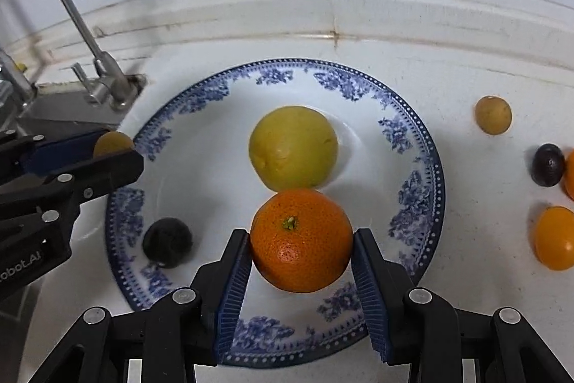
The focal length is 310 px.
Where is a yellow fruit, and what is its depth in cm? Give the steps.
Location: (295, 144)
Endpoints: (249, 152), (337, 143)
Size in pixels = √((337 − 249)² + (152 − 143)²) = 88 px
True size ≈ 4.8 cm
Distance = focal length × true size ÷ size in pixels = 310 × 4.8 ÷ 88 = 16.9 cm
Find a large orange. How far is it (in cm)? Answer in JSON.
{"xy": [300, 233], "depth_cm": 10.3}
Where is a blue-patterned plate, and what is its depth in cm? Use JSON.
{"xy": [199, 178], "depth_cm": 20.0}
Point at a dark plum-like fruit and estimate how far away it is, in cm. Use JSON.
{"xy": [547, 168], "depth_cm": 15.1}
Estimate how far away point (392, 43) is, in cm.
26.7
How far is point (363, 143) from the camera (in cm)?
19.8
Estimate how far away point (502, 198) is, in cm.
16.5
